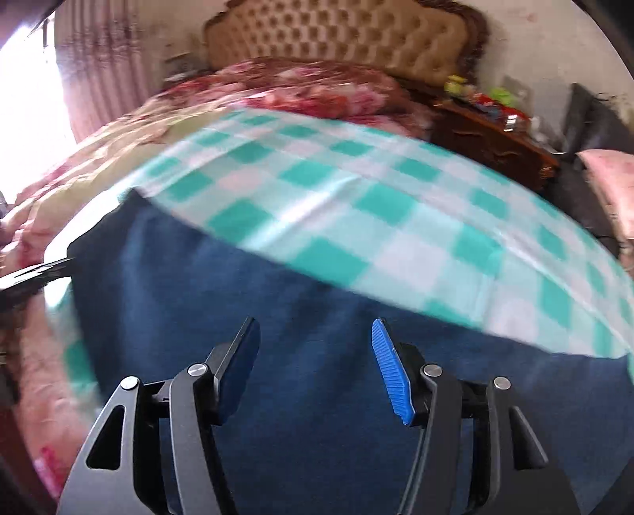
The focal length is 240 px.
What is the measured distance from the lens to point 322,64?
0.98 meters

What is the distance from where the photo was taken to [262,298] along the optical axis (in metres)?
0.17

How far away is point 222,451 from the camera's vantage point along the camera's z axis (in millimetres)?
105

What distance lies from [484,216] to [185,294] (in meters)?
0.33

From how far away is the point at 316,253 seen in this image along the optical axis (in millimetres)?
212

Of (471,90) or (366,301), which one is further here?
(471,90)

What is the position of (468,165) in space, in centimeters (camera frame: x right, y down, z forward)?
(25.0, -16.2, 32.6)

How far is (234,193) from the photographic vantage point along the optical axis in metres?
0.28

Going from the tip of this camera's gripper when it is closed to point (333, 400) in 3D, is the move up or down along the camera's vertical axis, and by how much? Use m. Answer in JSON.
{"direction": "down", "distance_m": 0.043}

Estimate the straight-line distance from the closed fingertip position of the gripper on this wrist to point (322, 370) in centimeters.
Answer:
3.0

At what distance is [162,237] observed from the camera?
21.4cm

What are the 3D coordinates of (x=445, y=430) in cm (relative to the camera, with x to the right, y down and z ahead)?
(3.3, 4.3, 4.6)

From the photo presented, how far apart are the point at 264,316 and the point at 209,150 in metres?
0.33

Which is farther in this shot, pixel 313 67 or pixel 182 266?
pixel 313 67

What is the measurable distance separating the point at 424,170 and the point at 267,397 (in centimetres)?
33.2

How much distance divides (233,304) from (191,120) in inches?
24.25

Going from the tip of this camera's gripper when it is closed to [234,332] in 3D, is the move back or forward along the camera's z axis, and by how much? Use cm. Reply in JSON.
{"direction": "forward", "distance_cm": 2.8}

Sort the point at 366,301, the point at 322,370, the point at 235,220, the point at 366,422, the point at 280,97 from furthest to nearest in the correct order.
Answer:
the point at 280,97, the point at 235,220, the point at 366,301, the point at 322,370, the point at 366,422

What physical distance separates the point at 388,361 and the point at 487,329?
127 millimetres

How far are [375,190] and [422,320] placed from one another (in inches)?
6.73

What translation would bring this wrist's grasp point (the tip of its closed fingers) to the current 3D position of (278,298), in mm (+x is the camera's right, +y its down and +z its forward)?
(-29, -11, 43)

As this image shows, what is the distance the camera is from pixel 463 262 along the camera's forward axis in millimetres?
198

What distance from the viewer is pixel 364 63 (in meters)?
1.01

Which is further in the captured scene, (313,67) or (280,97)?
(313,67)

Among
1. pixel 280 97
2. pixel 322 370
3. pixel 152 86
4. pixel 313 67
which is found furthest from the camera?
pixel 152 86

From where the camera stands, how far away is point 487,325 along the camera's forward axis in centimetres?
15.6

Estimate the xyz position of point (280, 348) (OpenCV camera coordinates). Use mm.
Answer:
(-24, 55, 150)
